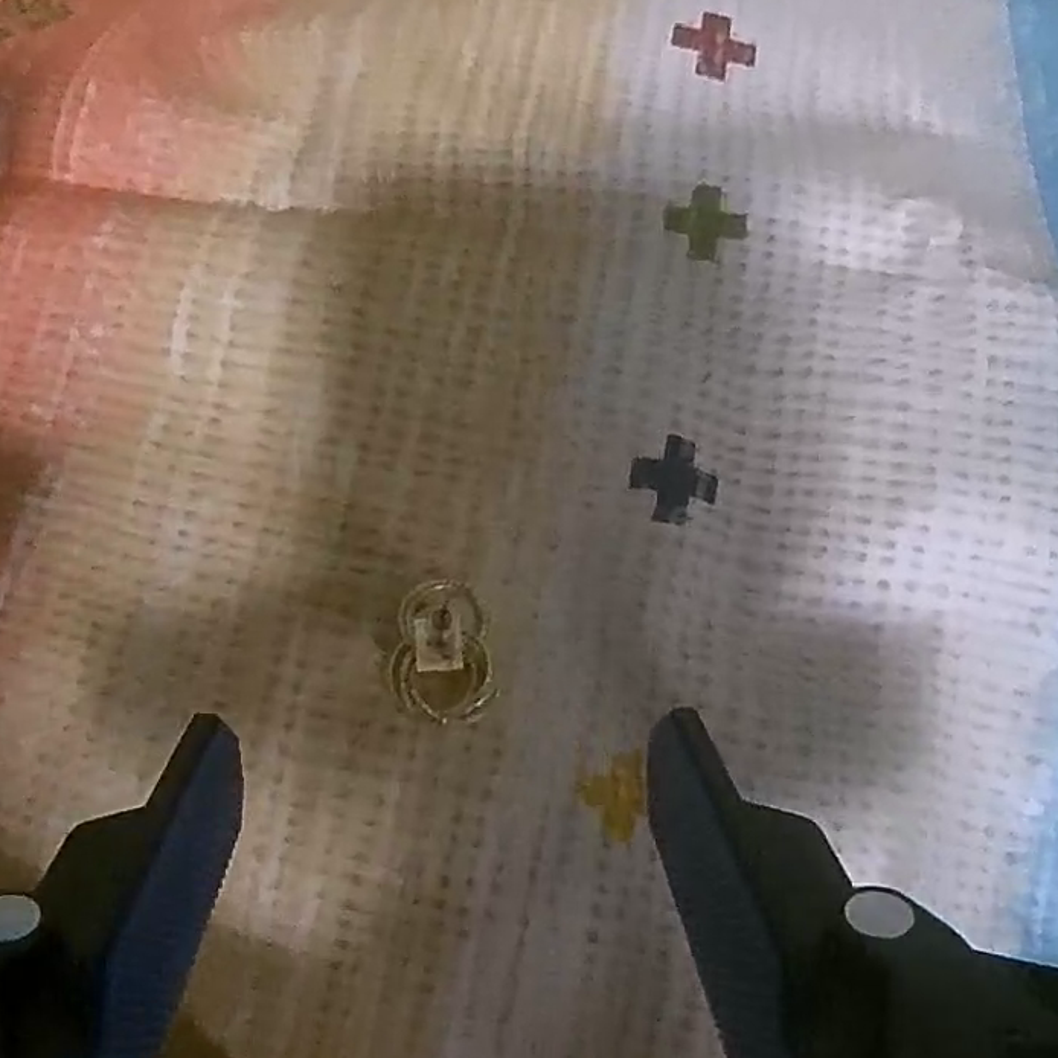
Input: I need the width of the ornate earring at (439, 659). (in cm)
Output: Around 1.8 cm.
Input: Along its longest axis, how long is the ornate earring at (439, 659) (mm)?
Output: Around 25 mm.
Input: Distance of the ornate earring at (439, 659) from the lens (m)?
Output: Around 0.159 m.
